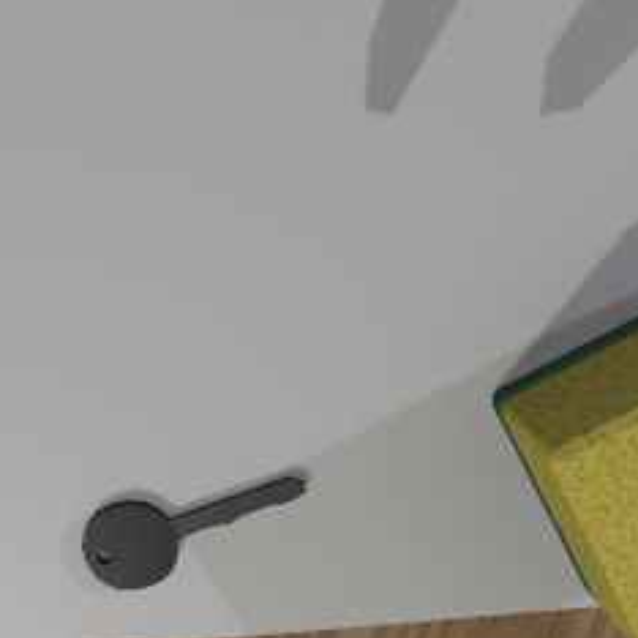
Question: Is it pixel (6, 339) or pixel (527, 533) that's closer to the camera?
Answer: pixel (6, 339)

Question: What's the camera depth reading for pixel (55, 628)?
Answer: approx. 8.5 inches

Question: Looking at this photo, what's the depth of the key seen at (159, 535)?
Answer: approx. 8.3 inches

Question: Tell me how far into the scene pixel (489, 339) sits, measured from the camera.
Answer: approx. 8.4 inches

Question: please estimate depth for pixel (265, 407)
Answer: approx. 8.2 inches

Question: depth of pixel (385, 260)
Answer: approx. 8.1 inches

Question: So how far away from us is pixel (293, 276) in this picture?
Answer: approx. 8.0 inches

